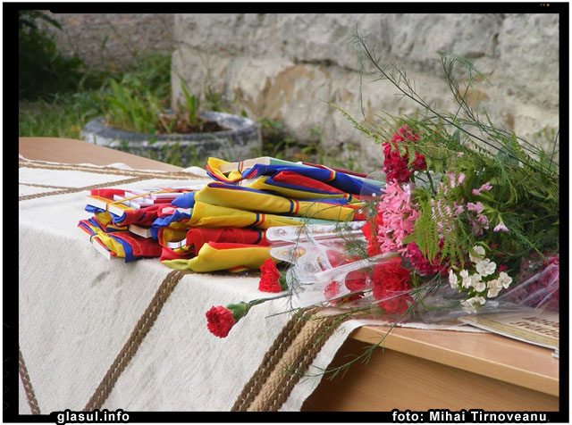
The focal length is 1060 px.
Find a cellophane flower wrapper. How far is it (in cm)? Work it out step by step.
Pixel: (417, 303)
Edge pixels: (273, 252), (557, 308)
Apparent span = √((557 - 273)² + (308 - 252)²) = 289 px
Actual span ≈ 37.2 cm
Depth = focal length · actual span / apparent span = 1060 · 37.2 / 289 = 136.4 cm
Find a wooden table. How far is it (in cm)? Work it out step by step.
Pixel: (403, 352)
Edge pixels: (19, 142), (555, 410)
Apparent span = √((555 - 19)² + (410 - 142)²) = 599 px
Actual span ≈ 73.6 cm
Depth = focal length · actual span / apparent span = 1060 · 73.6 / 599 = 130.2 cm
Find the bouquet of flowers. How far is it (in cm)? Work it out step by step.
Pixel: (429, 223)
Edge pixels: (209, 320), (558, 167)
Apparent span = √((558 - 209)² + (320 - 167)²) = 381 px
Actual span ≈ 47.7 cm
Depth = focal length · actual span / apparent span = 1060 · 47.7 / 381 = 132.7 cm
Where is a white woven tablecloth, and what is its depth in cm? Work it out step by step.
Pixel: (115, 301)
Edge pixels: (19, 251), (301, 404)
Apparent span = √((301 - 19)² + (404 - 251)²) = 321 px
Actual span ≈ 49.9 cm
Depth = focal length · actual span / apparent span = 1060 · 49.9 / 321 = 164.8 cm
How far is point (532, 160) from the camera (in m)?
1.36
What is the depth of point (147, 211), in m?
1.58
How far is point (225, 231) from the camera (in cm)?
154.2
